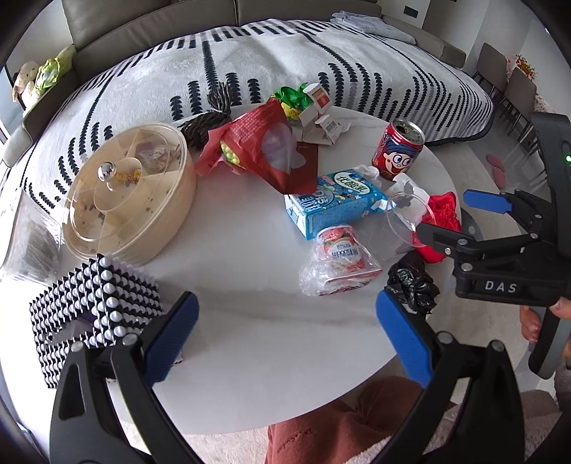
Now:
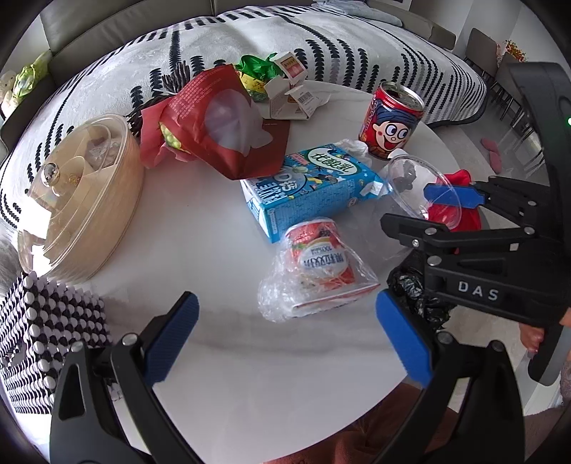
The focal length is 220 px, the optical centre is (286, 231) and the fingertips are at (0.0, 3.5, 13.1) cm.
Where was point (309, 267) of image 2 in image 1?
[336, 257]
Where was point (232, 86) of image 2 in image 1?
[281, 120]
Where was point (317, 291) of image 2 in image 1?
[342, 271]
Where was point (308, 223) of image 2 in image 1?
[335, 227]
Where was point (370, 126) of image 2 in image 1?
[381, 154]
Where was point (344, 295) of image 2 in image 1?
[358, 275]
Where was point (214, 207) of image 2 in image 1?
[259, 211]
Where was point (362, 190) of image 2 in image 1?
[372, 205]
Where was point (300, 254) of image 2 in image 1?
[329, 248]
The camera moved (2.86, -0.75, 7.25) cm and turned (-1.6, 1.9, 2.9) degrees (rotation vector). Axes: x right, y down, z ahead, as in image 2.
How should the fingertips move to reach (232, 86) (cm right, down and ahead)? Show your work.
In image 1: (281, 120)
Lens distortion: too large to triangulate
Depth ≈ 17.0 cm
Right of the camera ≈ -5.2 cm
Down from the camera ≈ -13.7 cm
Offset = (right, down, depth) - fingertips = (-5.2, -13.7, 17.0) - (0.0, 3.5, 13.1) = (-5.2, -17.2, 3.9) cm
Between the fingers? no
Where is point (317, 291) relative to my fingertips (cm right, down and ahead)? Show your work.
In image 1: (342, 271)
Lens distortion: small
Without the rotation = (342, 271) rotated by (1.6, -1.9, -2.9) degrees = (336, 262)
Shift in y = 262 - 291 = -29 px
Pixels from centre = 262 - 231 = 31 px
Depth = (focal length · move down - pixels from centre · move ahead) / shift = (220 · (-0.75) - 31 · 7.25) / (-29) = (-165 - 224.75) / (-29) = -389.75 / (-29) = 13.4 cm
Right of the camera = (x - centre x) · depth / focal length = (317 - 286) · 13.4 / 220 = 1.9 cm
Down from the camera = (y - centre y) · depth / focal length = (291 - 231) · 13.4 / 220 = 3.7 cm
Offset = (right, down, depth) - fingertips = (1.9, 3.7, 13.4) - (0.0, 3.5, 13.1) = (1.9, 0.2, 0.3) cm
Between the fingers? yes
